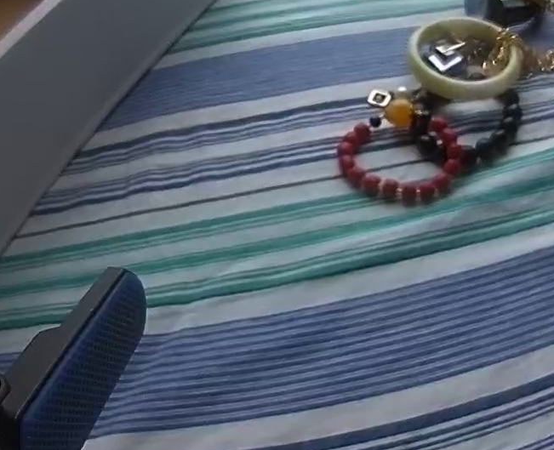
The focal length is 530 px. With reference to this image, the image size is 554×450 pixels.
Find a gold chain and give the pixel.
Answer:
(553, 58)

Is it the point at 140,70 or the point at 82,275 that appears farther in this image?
the point at 140,70

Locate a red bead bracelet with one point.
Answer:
(399,156)

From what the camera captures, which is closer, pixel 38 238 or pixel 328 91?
pixel 38 238

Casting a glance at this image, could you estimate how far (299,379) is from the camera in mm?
243

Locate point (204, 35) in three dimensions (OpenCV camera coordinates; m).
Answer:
(-0.059, -0.144, 0.386)

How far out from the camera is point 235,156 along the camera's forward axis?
318 millimetres

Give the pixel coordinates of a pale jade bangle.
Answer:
[464, 58]

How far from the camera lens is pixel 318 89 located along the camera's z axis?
340 mm

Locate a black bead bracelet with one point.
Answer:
(499, 139)

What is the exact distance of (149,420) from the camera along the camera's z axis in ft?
0.782

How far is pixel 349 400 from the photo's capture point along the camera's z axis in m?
0.234

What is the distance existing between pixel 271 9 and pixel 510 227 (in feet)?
0.831

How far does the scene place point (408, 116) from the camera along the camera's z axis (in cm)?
30.2

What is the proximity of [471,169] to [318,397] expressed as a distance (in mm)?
157

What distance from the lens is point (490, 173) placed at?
28.5 cm

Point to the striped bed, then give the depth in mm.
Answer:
[366, 327], 252 mm

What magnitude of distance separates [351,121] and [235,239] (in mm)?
106

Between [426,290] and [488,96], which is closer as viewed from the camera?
[426,290]

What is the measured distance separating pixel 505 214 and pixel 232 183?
157 mm

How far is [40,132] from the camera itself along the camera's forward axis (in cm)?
29.8

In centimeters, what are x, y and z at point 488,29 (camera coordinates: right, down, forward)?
(14.6, -13.4, 32.4)
